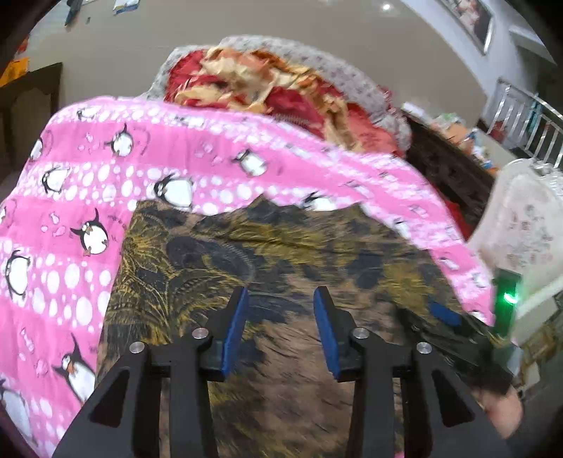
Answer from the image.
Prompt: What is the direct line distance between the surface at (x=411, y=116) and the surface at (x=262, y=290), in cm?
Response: The distance separating the surface at (x=411, y=116) and the surface at (x=262, y=290) is roughly 155.7 cm.

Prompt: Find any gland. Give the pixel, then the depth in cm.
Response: I can't tell, because I don't see any gland.

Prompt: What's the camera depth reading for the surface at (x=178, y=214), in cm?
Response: The distance between the lens and the surface at (x=178, y=214) is 19.9 cm.

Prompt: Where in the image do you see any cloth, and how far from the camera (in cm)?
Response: (x=281, y=267), 20.6 cm

